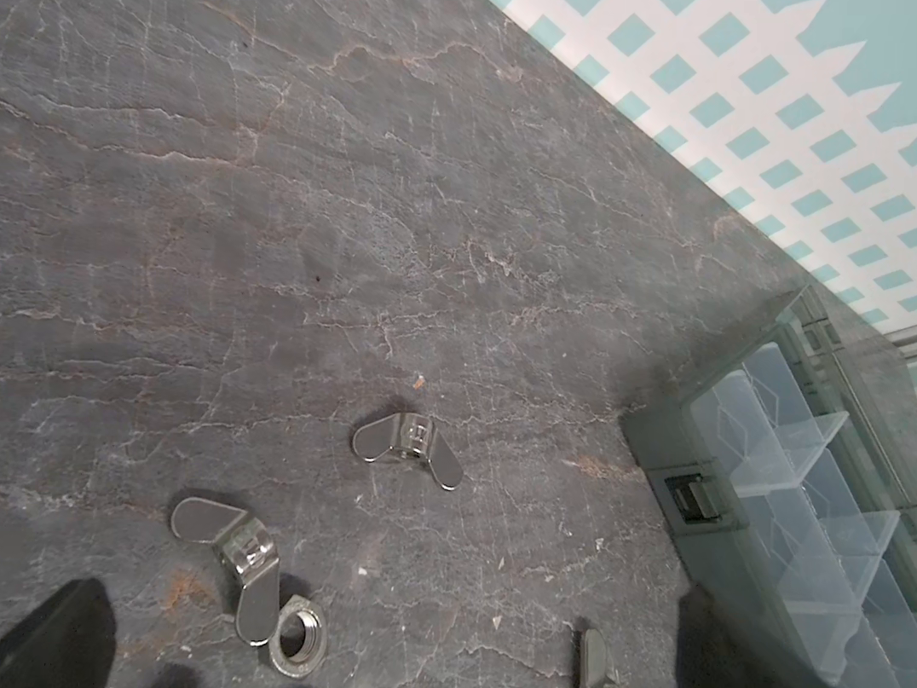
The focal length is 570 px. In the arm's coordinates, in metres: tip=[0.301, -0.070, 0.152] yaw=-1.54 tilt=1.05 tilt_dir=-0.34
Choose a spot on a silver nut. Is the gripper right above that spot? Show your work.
Silver nut: at (297, 633)
Where the gripper would land: (162, 614)
Offset right in the picture ≈ 0.052 m
Offset up in the picture ≈ -0.007 m
Picture right, in the arm's axes = (cos(yaw), sin(yaw)) = (cos(-1.54), sin(-1.54)) = (0.031, -1.000)
Picture up, in the arm's axes = (-sin(yaw), cos(yaw)) = (1.000, 0.031)
Move = offset right × picture right + offset up × picture up = 0.052 × (0.031, -1.000) + (-0.007) × (1.000, 0.031) = (-0.005, -0.052) m
Goal = tip + move = (0.301, -0.070) + (-0.005, -0.052) = (0.296, -0.122) m
Distance to move = √((-0.005)² + (-0.052)²) = 0.052 m
Lined up (within 0.02 m)? 0.052 ≥ 0.02, so no
